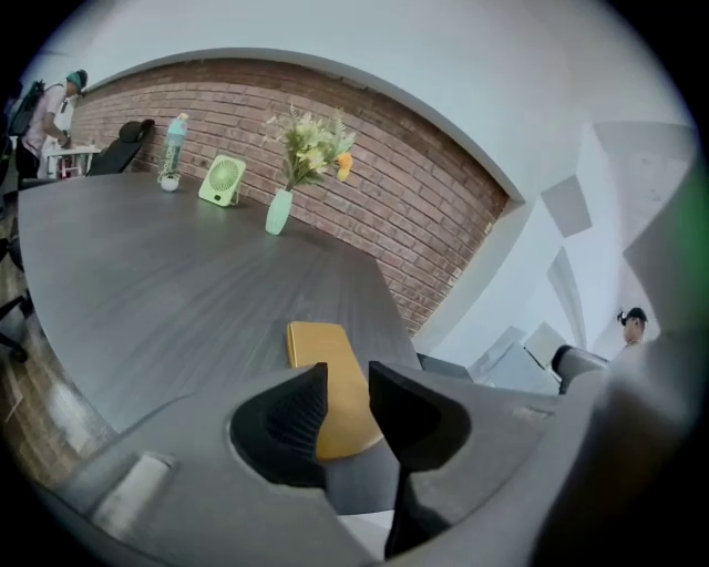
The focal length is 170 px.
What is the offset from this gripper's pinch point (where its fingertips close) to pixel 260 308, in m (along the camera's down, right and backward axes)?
(-0.016, -0.136, -0.102)

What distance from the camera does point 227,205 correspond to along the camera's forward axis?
0.456 m

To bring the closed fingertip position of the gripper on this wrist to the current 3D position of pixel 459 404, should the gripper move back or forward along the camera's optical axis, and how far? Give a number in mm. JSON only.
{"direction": "back", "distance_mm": 66}

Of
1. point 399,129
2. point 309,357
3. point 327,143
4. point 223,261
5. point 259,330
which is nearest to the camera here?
point 309,357

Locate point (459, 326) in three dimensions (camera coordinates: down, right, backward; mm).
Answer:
(237, 559, -782)

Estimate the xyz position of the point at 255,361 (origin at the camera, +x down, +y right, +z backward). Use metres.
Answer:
(0.083, -0.101, -0.148)

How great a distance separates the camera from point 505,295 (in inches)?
27.90

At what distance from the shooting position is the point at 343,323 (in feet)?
0.898

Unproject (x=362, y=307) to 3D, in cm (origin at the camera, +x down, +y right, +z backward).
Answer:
(5.5, 2.0, -35.2)

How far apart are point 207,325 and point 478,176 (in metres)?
1.096

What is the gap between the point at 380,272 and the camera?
0.638m

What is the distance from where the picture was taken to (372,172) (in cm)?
65.6

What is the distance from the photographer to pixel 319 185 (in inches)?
26.60

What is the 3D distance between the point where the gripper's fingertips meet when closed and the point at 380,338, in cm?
18.8

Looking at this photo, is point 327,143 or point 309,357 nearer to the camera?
point 309,357

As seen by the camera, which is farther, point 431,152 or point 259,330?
point 431,152

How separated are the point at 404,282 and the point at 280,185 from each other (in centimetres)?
79.1

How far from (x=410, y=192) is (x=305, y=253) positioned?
0.572 metres

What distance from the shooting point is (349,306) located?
329 mm

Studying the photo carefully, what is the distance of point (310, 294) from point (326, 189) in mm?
580

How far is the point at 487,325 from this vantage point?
78.6cm

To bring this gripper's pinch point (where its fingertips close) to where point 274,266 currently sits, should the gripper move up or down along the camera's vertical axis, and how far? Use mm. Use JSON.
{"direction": "up", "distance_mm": 84}

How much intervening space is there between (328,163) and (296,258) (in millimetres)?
244

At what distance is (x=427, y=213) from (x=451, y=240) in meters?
0.206

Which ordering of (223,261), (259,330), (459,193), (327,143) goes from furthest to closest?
(459,193) → (327,143) → (223,261) → (259,330)

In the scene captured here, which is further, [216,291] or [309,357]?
[216,291]

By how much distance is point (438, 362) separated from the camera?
2.734 feet
